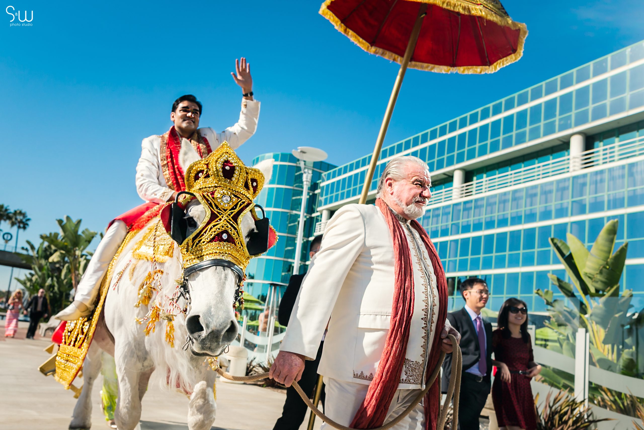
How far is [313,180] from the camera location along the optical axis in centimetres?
5419

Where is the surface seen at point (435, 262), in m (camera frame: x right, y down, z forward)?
(0.63, 0.26, 2.76)

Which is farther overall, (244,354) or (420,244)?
(244,354)

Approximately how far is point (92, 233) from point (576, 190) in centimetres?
2652

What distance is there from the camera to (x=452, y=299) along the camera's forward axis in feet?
45.8

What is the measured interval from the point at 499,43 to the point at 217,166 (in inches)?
94.2

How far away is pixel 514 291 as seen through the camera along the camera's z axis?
27125 millimetres

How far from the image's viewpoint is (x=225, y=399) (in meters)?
8.14

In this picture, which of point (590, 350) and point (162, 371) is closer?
point (162, 371)

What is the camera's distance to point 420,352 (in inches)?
96.3

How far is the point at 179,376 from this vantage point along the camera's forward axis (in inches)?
126

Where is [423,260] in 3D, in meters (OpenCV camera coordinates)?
(0.54, 0.24, 2.67)

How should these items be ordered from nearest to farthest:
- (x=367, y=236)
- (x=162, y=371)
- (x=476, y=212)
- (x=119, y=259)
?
(x=367, y=236) < (x=162, y=371) < (x=119, y=259) < (x=476, y=212)

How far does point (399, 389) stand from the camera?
2.40 meters

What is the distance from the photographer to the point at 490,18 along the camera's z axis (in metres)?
3.02

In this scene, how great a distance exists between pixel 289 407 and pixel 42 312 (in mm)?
18668

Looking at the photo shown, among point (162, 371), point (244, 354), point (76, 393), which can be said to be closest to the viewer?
point (162, 371)

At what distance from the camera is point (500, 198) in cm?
2941

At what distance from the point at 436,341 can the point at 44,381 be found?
756cm

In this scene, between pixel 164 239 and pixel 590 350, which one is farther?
pixel 590 350

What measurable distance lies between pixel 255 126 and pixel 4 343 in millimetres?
13993

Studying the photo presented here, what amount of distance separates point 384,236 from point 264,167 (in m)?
1.48

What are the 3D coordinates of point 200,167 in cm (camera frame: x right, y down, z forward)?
(-76, -30, 311)
